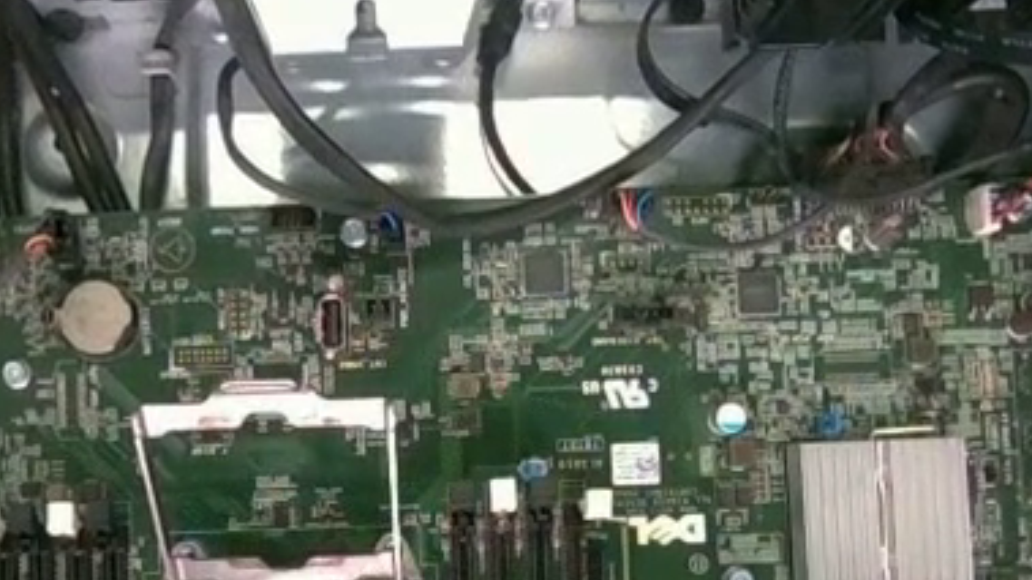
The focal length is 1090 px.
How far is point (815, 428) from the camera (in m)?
0.291
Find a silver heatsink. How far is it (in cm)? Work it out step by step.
Position in the image: (880, 516)
Edges: (790, 523), (969, 513)
Size in pixels = sqrt((969 - 790)^2 + (523 - 513)^2) = 179 px
True size ≈ 4.7 cm
Distance = focal length * true size / size in pixels = 1090 * 4.7 / 179 = 28.6 cm
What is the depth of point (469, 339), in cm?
29.5
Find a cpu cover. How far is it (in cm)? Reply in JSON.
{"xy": [322, 412], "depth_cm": 24.6}
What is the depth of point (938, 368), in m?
0.292
